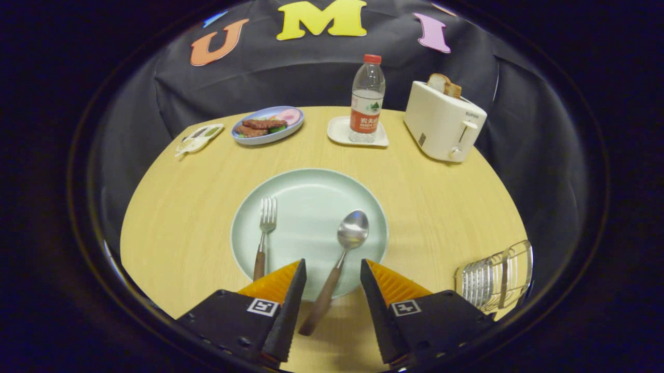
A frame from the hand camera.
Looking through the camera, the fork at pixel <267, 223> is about 22.0 cm away.
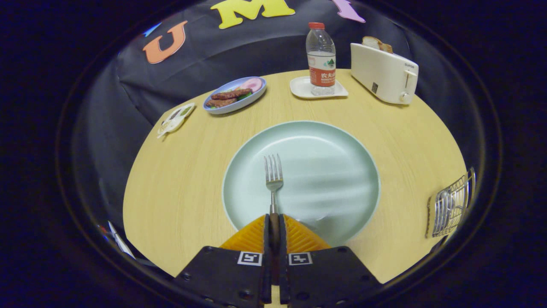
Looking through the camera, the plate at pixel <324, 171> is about 18.5 cm away.
